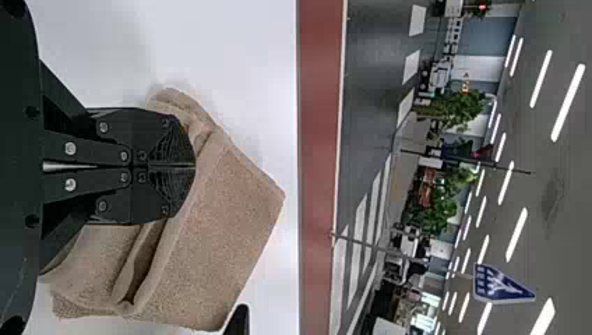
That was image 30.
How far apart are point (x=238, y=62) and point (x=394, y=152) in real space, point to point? Roughly 6.79 m.
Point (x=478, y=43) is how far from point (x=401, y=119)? Roughly 8.98 m.
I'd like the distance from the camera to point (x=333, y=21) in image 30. Roughly 2.66 m.
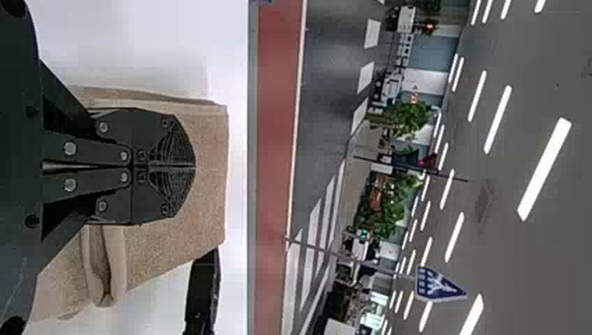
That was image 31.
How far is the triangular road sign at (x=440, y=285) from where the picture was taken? Roughly 3.12 m.
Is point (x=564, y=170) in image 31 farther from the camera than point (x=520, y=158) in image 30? Nope.
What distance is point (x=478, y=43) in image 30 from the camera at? Roughly 12.92 m.
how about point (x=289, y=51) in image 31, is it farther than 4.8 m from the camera Nope.
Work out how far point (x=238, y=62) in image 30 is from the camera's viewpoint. Roughly 0.34 m.
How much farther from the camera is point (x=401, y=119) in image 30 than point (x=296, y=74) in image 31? 3.98 m.
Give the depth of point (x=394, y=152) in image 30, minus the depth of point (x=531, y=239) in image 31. 3.31 m.
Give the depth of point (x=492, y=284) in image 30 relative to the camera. Roughly 2.88 m.
